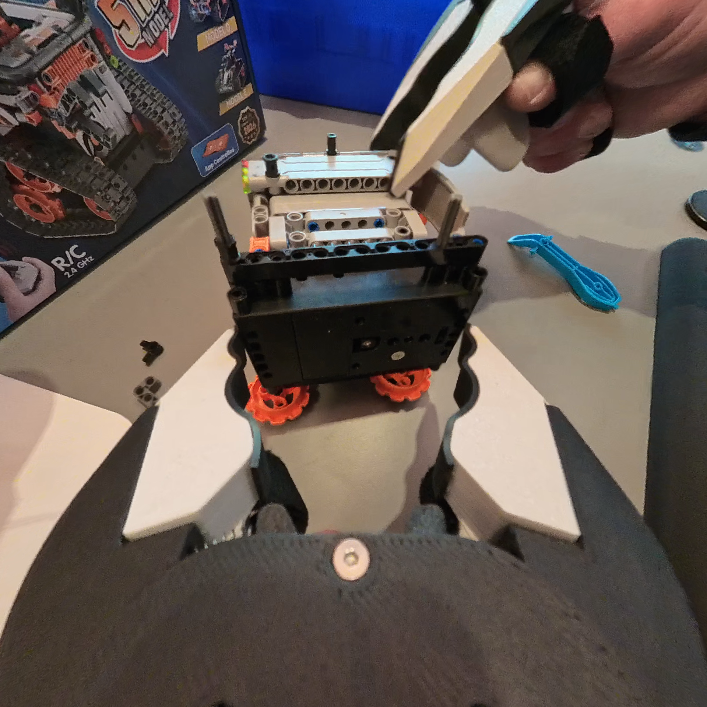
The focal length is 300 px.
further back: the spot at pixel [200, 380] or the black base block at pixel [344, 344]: The black base block at pixel [344, 344].
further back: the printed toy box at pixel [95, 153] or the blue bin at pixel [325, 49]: The blue bin.
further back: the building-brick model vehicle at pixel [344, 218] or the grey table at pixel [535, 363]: The grey table.
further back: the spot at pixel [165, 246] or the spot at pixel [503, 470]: The spot at pixel [165, 246].
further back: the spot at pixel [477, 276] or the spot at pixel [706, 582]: The spot at pixel [706, 582].
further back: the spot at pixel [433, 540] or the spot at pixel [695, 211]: The spot at pixel [695, 211].
